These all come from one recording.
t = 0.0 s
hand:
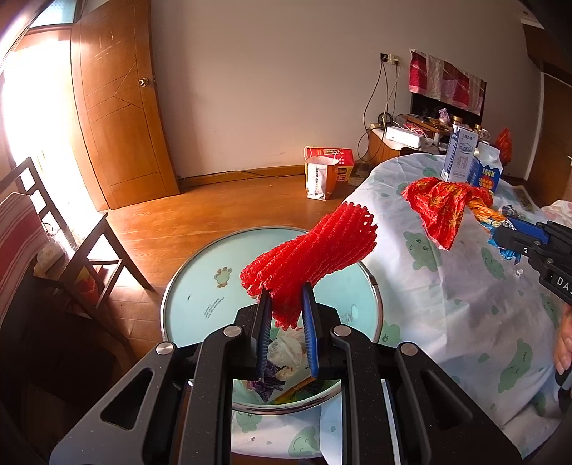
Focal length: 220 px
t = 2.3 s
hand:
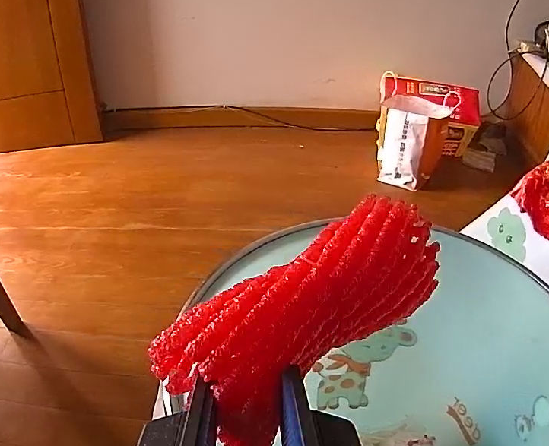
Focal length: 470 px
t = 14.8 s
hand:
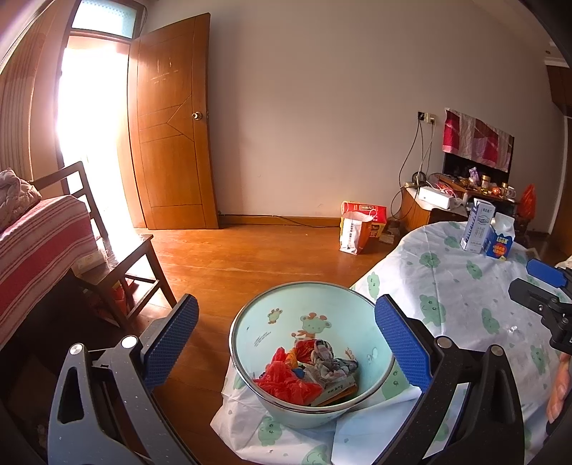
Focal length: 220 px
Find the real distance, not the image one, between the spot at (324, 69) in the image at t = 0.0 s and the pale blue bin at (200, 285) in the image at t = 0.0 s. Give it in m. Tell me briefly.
~1.65 m
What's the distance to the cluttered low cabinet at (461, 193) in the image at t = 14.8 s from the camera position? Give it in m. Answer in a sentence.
The camera is 1.22 m from the cluttered low cabinet at (461, 193) in the image at t = 14.8 s.
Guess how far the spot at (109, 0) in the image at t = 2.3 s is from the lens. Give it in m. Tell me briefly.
Estimated at 1.50 m.
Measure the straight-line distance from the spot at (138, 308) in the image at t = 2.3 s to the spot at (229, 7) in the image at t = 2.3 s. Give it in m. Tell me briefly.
Best guess: 1.10 m.
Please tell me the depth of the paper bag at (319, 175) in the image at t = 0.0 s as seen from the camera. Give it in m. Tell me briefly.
Somewhere near 1.36 m.
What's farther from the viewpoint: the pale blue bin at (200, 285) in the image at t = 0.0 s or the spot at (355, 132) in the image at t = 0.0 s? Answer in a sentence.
The farther one is the spot at (355, 132) in the image at t = 0.0 s.
